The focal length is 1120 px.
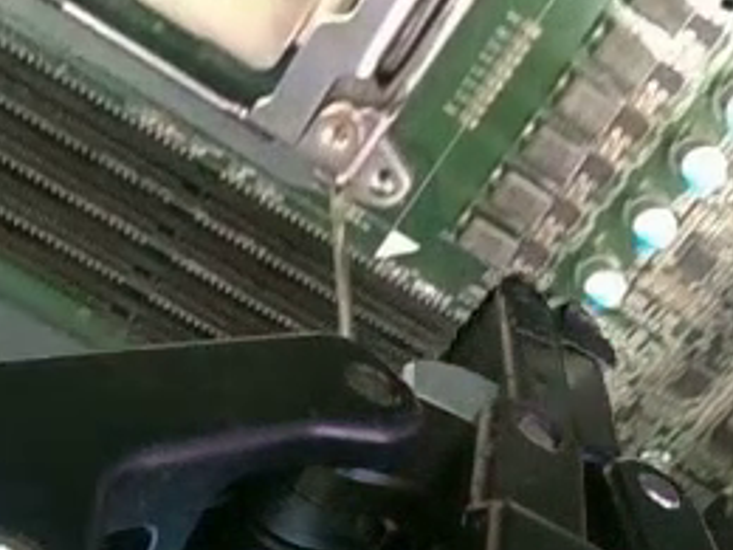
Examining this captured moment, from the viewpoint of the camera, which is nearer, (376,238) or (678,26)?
(678,26)

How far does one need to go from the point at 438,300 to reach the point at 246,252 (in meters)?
0.038

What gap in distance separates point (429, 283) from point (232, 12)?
0.062m

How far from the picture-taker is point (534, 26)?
19.9cm

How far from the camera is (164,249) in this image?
22.1 cm

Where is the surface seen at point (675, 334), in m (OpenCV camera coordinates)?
(0.062, 0.012, 0.221)

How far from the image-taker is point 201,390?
0.097 metres

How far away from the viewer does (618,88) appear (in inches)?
7.80

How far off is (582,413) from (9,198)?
0.130 metres

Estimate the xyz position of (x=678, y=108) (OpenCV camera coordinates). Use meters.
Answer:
(0.056, -0.030, 0.202)

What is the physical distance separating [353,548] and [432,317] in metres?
0.117

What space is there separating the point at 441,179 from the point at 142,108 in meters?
0.056

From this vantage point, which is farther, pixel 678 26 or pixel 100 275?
pixel 100 275

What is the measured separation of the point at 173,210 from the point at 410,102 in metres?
0.049

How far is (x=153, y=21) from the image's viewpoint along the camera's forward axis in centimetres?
20.0

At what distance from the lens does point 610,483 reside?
119 mm

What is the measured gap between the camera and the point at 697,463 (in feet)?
0.763

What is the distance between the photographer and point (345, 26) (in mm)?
195

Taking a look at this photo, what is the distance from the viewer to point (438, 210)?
21.4 centimetres

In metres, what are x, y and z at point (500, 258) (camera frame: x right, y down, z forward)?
(0.025, -0.003, 0.210)
